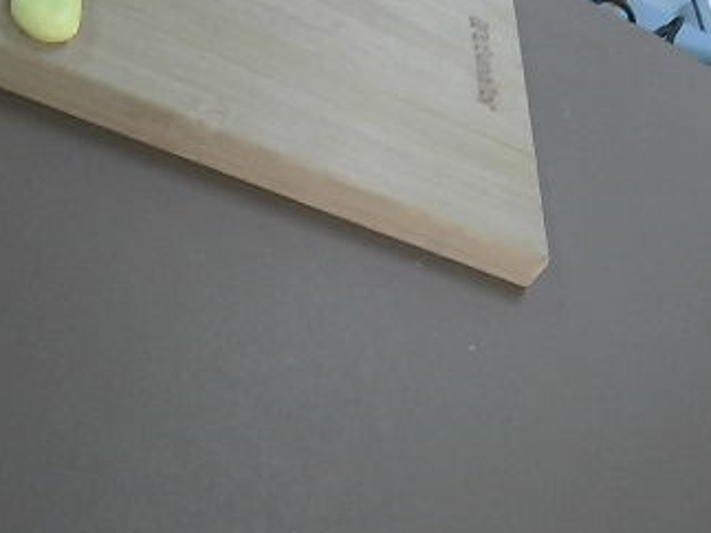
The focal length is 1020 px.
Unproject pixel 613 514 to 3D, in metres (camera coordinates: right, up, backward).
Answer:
(0.115, -0.111, -0.448)

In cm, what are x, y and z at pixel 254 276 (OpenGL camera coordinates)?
(-4.0, -0.4, -40.7)

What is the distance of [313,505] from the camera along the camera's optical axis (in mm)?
367

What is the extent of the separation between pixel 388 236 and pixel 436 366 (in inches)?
2.52

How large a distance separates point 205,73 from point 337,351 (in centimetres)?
12.2

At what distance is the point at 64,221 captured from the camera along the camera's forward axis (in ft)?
1.239

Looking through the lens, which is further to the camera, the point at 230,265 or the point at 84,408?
the point at 230,265

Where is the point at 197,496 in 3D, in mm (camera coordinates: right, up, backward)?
(-54, -78, -345)

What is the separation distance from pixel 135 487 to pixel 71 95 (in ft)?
0.488

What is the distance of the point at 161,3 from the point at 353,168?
101mm

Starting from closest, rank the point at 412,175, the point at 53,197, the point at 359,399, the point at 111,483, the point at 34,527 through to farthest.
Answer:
the point at 34,527, the point at 111,483, the point at 53,197, the point at 359,399, the point at 412,175

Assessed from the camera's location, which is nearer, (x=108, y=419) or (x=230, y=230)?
(x=108, y=419)

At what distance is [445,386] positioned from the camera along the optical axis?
1.425ft

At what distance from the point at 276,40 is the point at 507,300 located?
159 mm

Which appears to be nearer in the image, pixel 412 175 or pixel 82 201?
pixel 82 201

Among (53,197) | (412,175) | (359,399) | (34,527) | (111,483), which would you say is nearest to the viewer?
(34,527)

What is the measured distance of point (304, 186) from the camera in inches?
16.69

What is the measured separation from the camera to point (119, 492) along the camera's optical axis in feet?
1.087

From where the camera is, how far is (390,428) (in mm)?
407

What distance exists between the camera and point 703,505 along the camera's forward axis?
0.485 m

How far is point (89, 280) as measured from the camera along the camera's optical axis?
0.371 metres

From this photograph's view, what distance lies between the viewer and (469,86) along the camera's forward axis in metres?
0.509

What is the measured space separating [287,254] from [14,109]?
0.382ft
